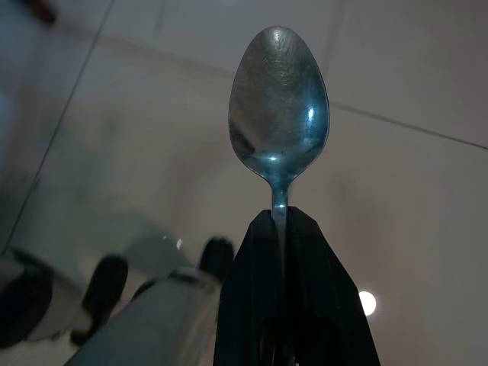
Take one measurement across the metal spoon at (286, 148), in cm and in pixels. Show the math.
True size ≈ 3.8 cm
Endpoints: (232, 148), (322, 148)
Apparent size = 322 - 232 = 90 px
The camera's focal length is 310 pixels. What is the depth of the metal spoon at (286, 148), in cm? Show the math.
Distance from the camera = focal length × true size / apparent size = 310 × 3.8 / 90 = 13.1 cm
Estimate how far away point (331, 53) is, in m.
0.806
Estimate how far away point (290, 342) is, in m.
0.072
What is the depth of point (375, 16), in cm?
83.9
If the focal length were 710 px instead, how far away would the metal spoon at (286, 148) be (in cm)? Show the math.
Distance from the camera = focal length × true size / apparent size = 710 × 3.8 / 90 = 30.0 cm
